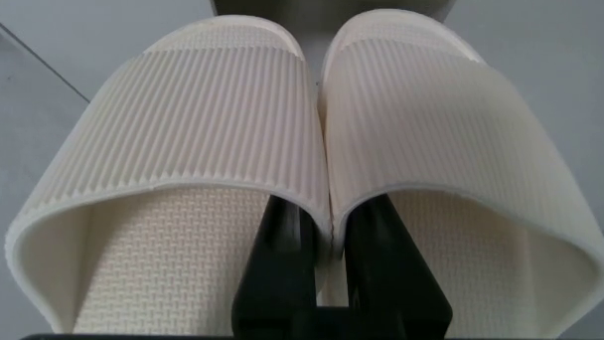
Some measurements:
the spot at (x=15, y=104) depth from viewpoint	73.2 centimetres.
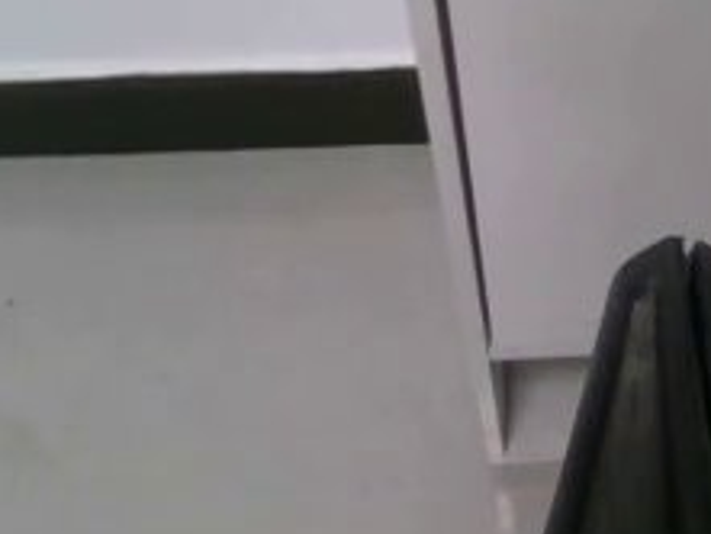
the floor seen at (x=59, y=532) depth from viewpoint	69.1 centimetres.
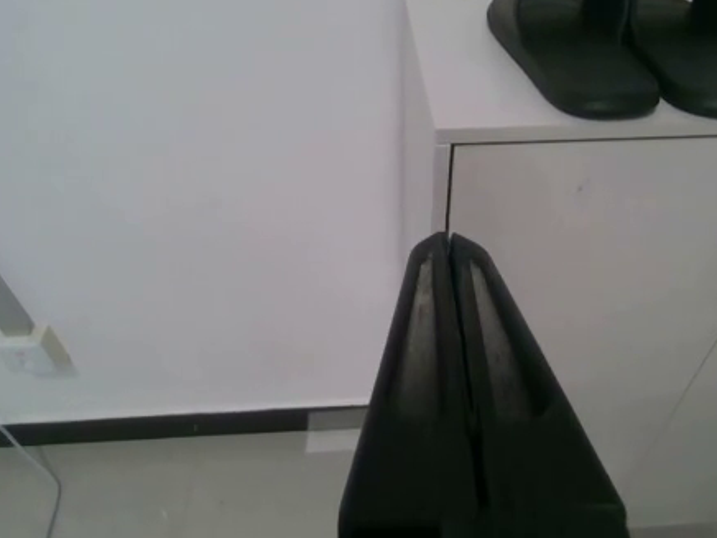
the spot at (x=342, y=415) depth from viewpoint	104.3 centimetres.
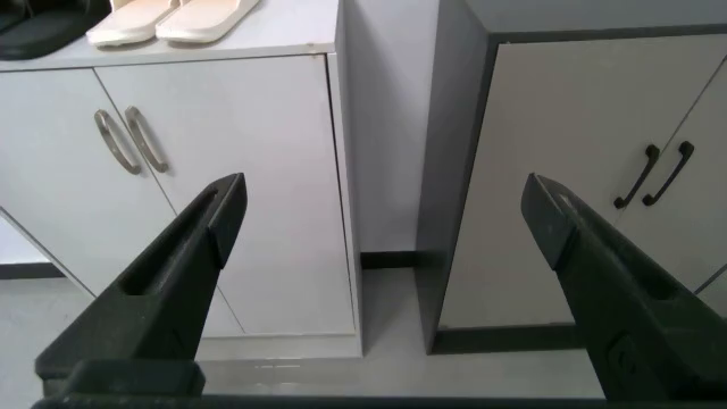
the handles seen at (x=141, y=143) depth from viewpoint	53.0 centimetres.
